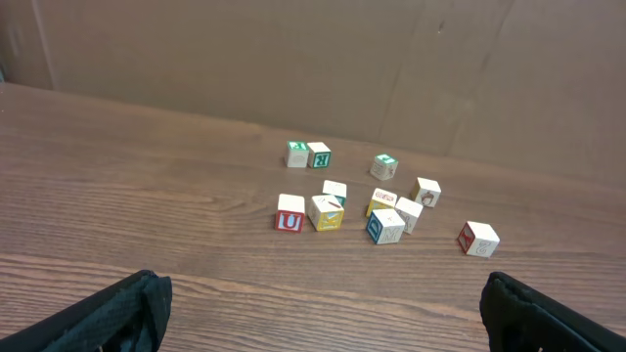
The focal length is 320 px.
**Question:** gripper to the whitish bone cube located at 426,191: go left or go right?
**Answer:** From what I can see, right.

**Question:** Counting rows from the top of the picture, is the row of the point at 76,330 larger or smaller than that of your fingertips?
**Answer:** The row number is larger for the point at 76,330.

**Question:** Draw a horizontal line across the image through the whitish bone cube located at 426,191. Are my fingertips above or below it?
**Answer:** In the image, the fingertips are below the whitish bone cube located at 426,191.

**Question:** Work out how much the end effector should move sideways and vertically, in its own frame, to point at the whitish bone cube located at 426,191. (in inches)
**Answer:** Move 6.2 inches to the right and 5.6 inches down.

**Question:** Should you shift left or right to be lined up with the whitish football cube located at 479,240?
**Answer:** Right, judging by the image.

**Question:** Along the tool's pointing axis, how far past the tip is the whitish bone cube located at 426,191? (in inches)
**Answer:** Roughly 12.7 inches.

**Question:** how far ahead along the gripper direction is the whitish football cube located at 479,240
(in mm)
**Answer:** It's 230 millimetres.

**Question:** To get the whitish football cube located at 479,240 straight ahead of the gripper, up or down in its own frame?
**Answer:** Shift down.

